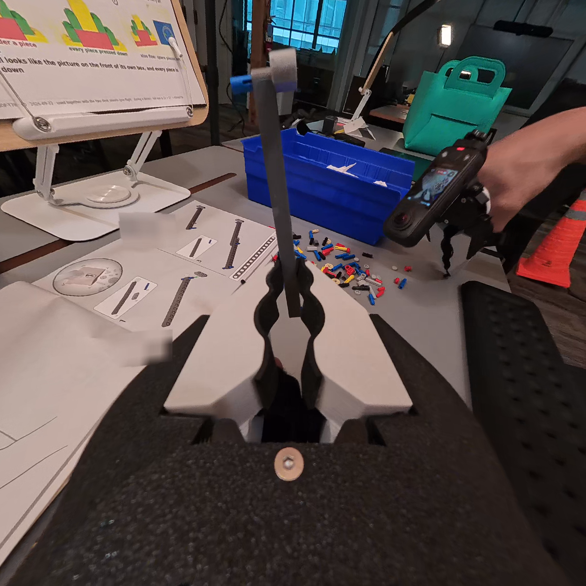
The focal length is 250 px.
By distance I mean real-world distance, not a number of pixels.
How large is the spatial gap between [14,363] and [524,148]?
0.50m

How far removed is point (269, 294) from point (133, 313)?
21.1 cm

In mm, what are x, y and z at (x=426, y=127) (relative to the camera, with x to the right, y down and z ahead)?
(564, -700, 1037)

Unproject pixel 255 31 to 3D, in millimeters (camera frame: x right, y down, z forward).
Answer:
(-504, -3555, 3339)

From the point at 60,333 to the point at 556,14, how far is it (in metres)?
7.87

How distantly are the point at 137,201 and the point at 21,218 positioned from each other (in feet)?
0.47

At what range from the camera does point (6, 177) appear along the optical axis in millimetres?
1559

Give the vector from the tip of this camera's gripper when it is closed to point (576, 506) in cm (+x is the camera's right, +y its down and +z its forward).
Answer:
(19.8, 16.4, 2.0)

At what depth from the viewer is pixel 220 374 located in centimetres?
7.3

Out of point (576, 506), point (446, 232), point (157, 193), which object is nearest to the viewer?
point (576, 506)

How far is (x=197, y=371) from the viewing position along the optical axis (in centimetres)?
7.3

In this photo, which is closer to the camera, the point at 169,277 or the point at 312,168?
the point at 169,277

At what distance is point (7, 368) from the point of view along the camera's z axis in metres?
0.19

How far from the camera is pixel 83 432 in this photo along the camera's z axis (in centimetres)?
16.0

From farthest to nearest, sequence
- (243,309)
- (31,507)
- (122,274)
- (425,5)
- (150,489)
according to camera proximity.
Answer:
(425,5), (122,274), (31,507), (243,309), (150,489)

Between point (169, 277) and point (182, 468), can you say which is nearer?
point (182, 468)

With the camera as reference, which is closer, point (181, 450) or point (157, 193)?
point (181, 450)

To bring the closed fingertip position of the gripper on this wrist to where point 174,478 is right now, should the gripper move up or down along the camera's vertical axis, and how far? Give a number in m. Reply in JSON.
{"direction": "down", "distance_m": 0.050}

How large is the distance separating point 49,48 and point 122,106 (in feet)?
0.22

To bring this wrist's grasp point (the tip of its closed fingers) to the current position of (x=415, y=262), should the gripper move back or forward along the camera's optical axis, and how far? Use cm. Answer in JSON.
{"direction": "forward", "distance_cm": 26.5}

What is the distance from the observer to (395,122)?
239.4 cm

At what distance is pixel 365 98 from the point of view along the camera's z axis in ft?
4.36

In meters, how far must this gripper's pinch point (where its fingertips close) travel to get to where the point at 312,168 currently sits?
0.30

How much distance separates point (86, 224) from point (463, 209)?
494 millimetres

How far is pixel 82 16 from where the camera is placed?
26.3cm

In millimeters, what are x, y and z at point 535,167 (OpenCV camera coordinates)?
(248, -128, 251)

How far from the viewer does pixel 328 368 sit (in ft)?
0.24
